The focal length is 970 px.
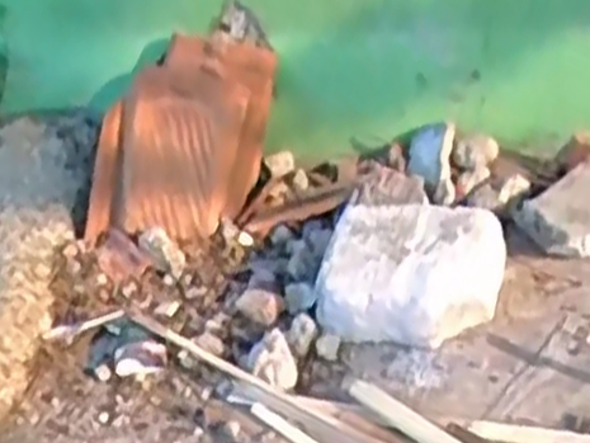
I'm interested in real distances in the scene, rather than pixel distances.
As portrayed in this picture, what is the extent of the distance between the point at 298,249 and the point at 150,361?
29.9 centimetres

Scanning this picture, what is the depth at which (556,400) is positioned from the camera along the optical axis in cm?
112.6

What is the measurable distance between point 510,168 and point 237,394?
656mm

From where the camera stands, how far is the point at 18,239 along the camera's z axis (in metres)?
1.556

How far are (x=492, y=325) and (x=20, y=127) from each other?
94.7 cm

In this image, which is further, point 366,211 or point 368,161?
point 368,161

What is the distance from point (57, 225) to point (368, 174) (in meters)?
0.523

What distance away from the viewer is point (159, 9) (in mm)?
1670

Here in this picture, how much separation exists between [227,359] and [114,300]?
255 mm

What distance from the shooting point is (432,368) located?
4.054ft

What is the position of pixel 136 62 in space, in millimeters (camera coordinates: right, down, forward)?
(-279, -280, 1729)

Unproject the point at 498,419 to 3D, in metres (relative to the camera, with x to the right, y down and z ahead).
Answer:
(0.236, 0.231, 1.111)

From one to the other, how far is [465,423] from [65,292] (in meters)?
0.679

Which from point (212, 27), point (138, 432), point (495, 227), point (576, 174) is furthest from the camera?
point (212, 27)

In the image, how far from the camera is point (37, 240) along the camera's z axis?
1.562 m

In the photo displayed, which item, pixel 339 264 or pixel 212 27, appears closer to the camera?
pixel 339 264

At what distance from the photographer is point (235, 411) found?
1225mm

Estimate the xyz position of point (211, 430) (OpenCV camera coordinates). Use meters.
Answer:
(-0.105, 0.264, 1.223)

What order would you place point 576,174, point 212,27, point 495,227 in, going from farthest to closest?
point 212,27 → point 576,174 → point 495,227

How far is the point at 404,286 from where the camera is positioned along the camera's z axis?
4.178 feet

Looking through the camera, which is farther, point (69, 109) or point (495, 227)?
point (69, 109)

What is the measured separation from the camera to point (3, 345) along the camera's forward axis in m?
1.362

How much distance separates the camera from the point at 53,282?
4.959 feet
